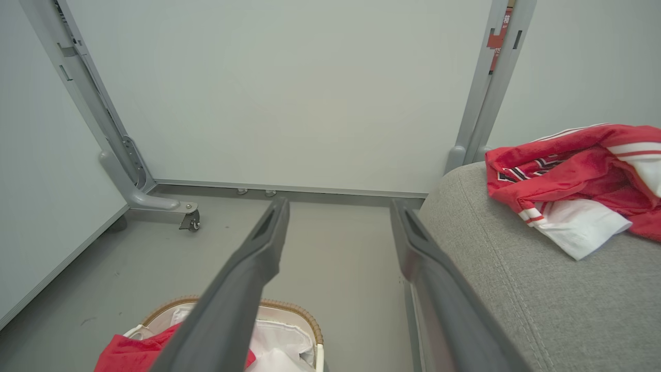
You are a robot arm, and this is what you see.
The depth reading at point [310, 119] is 67.0 cm.
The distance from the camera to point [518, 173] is 30.1 cm.
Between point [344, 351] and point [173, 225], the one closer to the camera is point [344, 351].
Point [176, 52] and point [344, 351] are 79.3 cm apart.
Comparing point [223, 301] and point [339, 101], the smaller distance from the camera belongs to point [223, 301].
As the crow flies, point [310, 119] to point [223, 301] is 65.6 cm.
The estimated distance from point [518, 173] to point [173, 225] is 91.4 cm.
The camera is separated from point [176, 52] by 60.7 cm.
